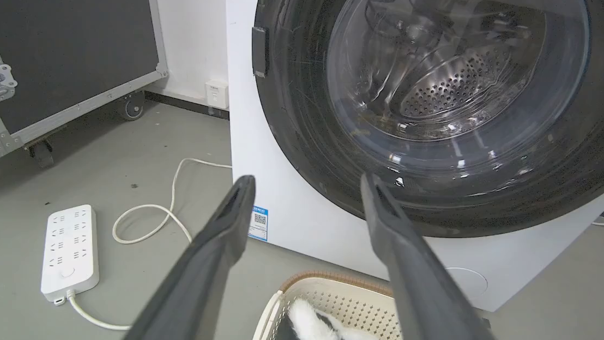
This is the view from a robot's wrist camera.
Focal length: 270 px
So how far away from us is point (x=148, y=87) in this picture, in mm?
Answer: Its depth is about 1199 millimeters.
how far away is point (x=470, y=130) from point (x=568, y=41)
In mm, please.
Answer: About 151 millimeters.
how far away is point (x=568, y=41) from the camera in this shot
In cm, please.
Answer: Close to 28.5 centimeters.
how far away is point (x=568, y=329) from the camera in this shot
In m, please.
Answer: It's 0.529 meters away.
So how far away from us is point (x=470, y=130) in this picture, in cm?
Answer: Its depth is about 39.3 centimeters.
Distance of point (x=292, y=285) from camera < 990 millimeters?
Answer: Yes
